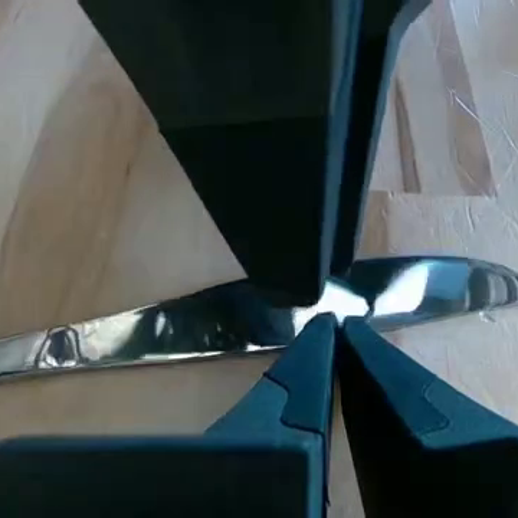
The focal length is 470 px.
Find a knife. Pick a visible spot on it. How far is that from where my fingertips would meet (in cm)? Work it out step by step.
Where the fingertips would meet: pixel (342, 339), depth ~ 10.9 cm
Knife: pixel (405, 292), depth ~ 11.7 cm
Ahead = object depth - fingertip depth = 11.7 - 10.9 = 0.8 cm
Right of the fingertips ~ 1.6 cm
Down from the fingertips ~ -1.0 cm
Straight-line distance = sqrt(ahead**2 + right**2 + down**2) = sqrt(0.8**2 + 1.6**2 + (-1.0)**2) = 2.0 cm
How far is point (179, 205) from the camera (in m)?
0.12
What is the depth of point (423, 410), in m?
0.06
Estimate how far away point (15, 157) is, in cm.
12.9
